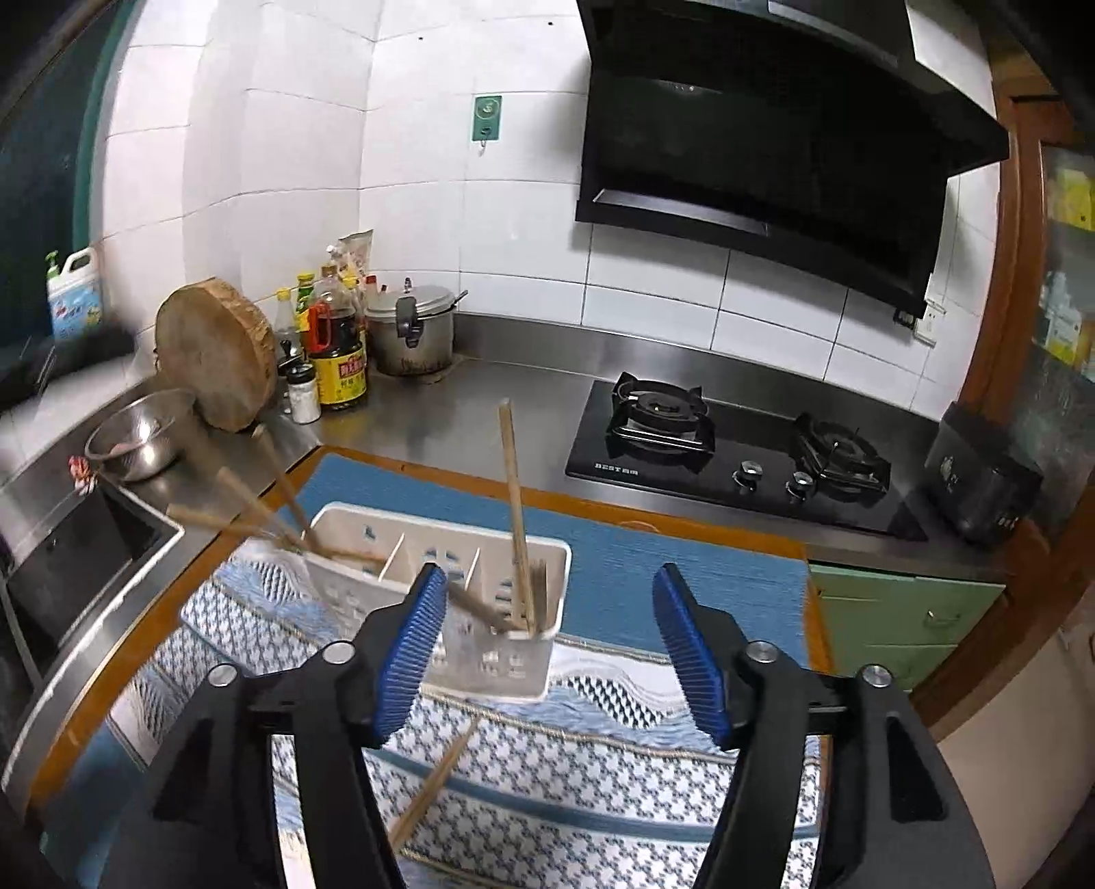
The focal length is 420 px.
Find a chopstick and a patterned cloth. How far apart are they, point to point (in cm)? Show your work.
Chopstick: at (522, 578), depth ≈ 27.5 cm
Patterned cloth: at (599, 782), depth ≈ 26.0 cm
Offset across the image ≈ 18.2 cm
Depth offset = 27.5 - 26.0 = 1.5 cm
Total distance = sqrt(offset across the image^2 + depth offset^2) = sqrt(18.2^2 + 1.5^2) = 18.3 cm
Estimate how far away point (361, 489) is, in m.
0.533
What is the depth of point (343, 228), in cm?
91.3
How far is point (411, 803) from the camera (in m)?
0.230
